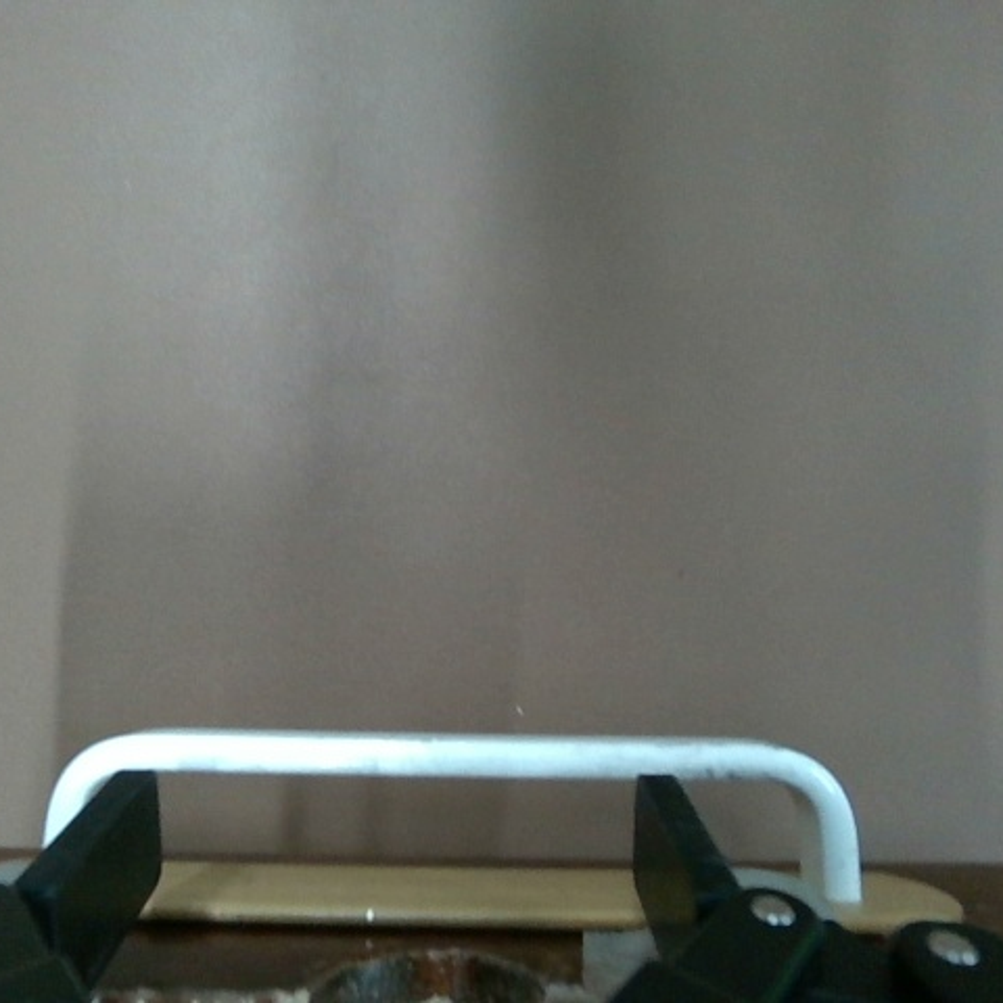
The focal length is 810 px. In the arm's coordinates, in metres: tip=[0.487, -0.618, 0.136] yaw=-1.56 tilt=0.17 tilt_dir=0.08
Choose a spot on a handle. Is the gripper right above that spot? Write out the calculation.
Handle: pixel (444, 755)
Spot straight below the gripper: (426, 704)
Error right in the picture ~ 0.009 m
Error up in the picture ~ 0.009 m, after correcting for the viewing angle (in raw pixels, the point is below the landing spot)
Picture right, in the arm's axes = (cos(yaw), sin(yaw)) = (cos(-1.56), sin(-1.56)) = (0.011, -1.000)
Picture up, in the arm's axes = (-sin(yaw), cos(yaw)) = (1.000, 0.011)
Move = error right * picture right + error up * picture up = 0.009 * (0.011, -1.000) + 0.009 * (1.000, 0.011) = (0.009, -0.009) m
Goal = tip + move = (0.487, -0.618) + (0.009, -0.009) = (0.496, -0.627) m
Length of the move = sqrt(0.009**2 + (-0.009)**2) = 0.013 m
Lined up (within 0.02 m)? 0.013 < 0.02, so yes
